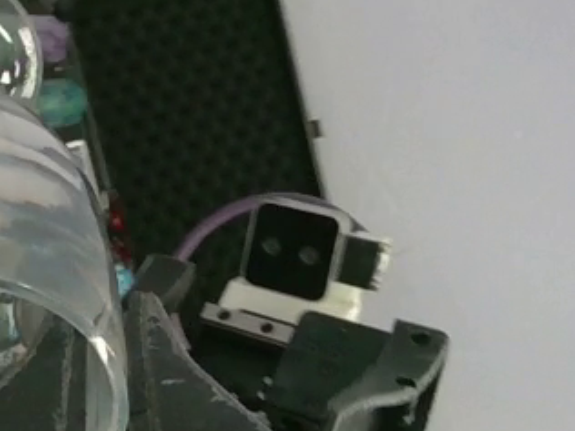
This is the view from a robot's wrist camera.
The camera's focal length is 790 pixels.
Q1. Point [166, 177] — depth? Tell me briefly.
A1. Relative to the camera, point [166, 177] sits at a depth of 68cm.

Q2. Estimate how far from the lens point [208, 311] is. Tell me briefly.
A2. The camera sees point [208, 311] at a depth of 35cm.

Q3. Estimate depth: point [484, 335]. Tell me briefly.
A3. The camera sees point [484, 335] at a depth of 76cm.

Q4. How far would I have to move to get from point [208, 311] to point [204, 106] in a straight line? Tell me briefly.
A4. The vector from point [208, 311] to point [204, 106] has a length of 37cm.

